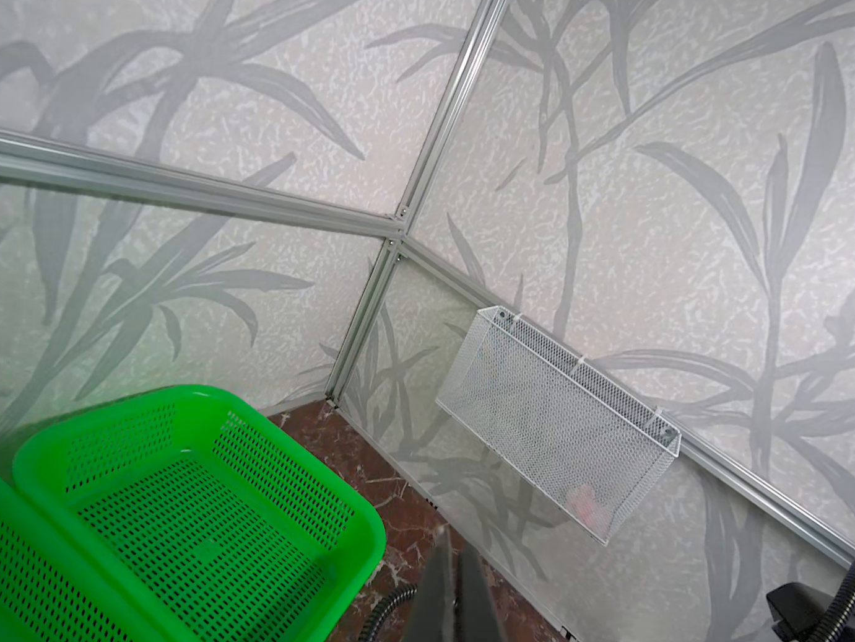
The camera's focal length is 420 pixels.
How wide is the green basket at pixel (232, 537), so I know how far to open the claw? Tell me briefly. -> The true width of the green basket at pixel (232, 537) is 26.2 cm.
